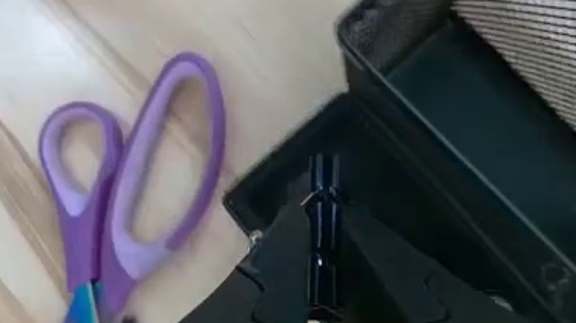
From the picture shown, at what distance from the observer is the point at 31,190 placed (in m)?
0.20

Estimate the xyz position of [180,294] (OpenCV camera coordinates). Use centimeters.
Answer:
(-4.2, 5.1, 19.4)

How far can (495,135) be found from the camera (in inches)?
7.04

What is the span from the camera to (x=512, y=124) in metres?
0.18

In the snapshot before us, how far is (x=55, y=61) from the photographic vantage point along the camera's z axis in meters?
0.21

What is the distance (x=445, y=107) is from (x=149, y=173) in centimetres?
11.6

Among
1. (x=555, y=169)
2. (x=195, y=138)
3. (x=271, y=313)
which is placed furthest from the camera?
(x=195, y=138)

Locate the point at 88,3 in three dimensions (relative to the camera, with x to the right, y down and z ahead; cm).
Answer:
(-8.4, -6.6, 20.7)

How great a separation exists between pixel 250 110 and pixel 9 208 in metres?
0.11

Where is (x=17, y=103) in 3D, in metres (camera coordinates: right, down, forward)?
(-0.114, -0.025, 0.209)

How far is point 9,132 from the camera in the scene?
20.8 cm

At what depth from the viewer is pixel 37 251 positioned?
0.667ft

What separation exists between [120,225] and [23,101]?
7.1 cm

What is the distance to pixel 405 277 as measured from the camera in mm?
73

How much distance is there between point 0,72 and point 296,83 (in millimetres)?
128

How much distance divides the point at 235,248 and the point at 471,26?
0.12m

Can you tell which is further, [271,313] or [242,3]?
[242,3]

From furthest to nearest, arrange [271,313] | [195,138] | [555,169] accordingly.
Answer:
1. [195,138]
2. [555,169]
3. [271,313]

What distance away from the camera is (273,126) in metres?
0.19

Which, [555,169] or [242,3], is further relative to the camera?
[242,3]

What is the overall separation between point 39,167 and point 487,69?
0.18m

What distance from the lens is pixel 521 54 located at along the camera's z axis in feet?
0.56

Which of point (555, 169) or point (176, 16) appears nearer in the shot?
point (555, 169)
